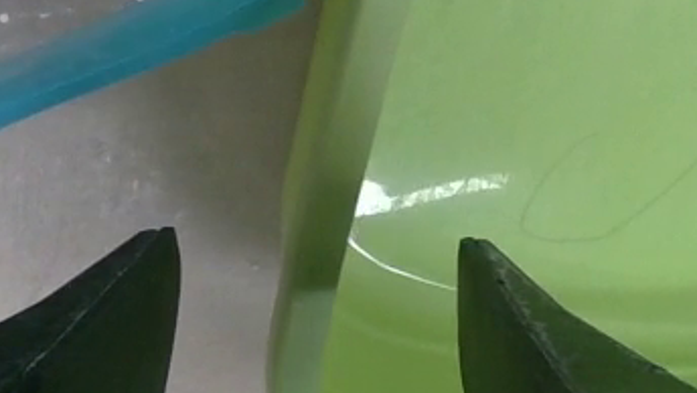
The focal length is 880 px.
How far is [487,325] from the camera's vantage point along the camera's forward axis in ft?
0.371

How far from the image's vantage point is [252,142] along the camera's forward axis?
222 mm

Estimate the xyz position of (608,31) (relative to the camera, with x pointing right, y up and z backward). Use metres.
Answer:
(0.073, 0.046, -0.240)

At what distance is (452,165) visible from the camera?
241 millimetres

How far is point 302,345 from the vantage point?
0.494 ft

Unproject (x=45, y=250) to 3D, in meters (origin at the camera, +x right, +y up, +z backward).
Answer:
(-0.073, -0.013, -0.214)

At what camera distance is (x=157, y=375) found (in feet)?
0.434

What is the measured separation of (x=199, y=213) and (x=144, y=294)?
0.343ft

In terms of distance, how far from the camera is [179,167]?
0.218 metres

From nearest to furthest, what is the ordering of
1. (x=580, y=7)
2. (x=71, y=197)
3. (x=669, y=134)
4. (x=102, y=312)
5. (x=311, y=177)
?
1. (x=102, y=312)
2. (x=311, y=177)
3. (x=71, y=197)
4. (x=580, y=7)
5. (x=669, y=134)

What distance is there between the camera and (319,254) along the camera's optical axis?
143 millimetres

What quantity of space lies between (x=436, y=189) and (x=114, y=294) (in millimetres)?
144

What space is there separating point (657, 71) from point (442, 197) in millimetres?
75

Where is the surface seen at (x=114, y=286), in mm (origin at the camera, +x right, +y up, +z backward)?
(-30, -11, -114)

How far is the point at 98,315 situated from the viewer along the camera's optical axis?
0.104 m

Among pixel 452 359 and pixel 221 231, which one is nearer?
pixel 221 231

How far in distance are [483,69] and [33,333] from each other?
0.158m

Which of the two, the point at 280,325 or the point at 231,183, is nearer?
the point at 280,325

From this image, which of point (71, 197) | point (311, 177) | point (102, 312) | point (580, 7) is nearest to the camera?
point (102, 312)

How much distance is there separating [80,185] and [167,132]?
0.078 feet

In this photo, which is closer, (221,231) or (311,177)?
(311,177)

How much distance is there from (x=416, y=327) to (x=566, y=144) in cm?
6.8

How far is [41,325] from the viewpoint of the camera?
0.333ft
